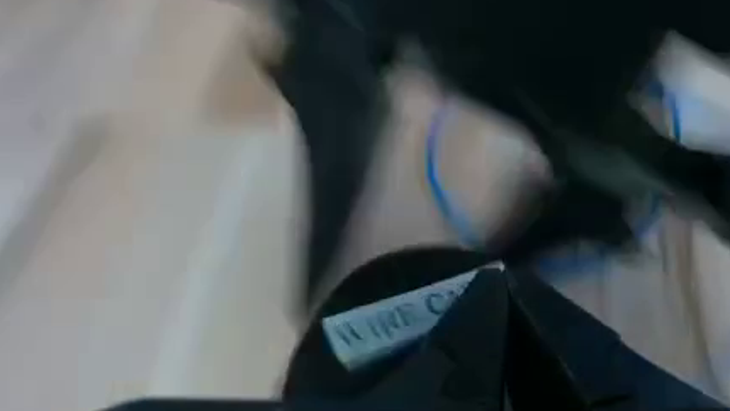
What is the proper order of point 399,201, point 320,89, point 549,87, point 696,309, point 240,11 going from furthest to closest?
point 240,11 > point 399,201 > point 696,309 > point 320,89 > point 549,87

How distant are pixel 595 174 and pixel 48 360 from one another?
178 millimetres

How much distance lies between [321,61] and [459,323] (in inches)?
3.07

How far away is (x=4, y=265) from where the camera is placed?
0.215 m

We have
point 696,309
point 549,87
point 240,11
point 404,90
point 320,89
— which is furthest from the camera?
point 240,11

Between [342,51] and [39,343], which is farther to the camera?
[39,343]

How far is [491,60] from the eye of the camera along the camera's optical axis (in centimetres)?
11.2

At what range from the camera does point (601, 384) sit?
5.8cm

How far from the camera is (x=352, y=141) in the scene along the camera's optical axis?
13.6 centimetres

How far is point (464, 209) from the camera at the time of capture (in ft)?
0.678

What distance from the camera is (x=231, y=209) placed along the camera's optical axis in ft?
0.721

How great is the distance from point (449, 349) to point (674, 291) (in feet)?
0.471

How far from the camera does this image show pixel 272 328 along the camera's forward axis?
187 mm

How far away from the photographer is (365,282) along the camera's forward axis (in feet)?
0.349

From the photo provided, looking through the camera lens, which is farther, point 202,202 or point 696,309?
point 202,202

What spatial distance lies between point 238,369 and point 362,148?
0.086m

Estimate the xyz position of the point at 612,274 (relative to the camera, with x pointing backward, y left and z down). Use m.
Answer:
(-0.182, -0.086, 0.024)

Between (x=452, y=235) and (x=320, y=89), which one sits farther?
(x=452, y=235)

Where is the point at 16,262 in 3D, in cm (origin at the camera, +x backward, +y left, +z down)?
(-21.6, 12.5, 2.1)

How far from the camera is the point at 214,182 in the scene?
230 millimetres

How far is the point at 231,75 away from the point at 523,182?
5.82 inches

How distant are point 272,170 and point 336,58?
107 mm

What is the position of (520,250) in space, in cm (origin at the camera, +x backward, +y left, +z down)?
(-13.4, -3.9, 1.1)
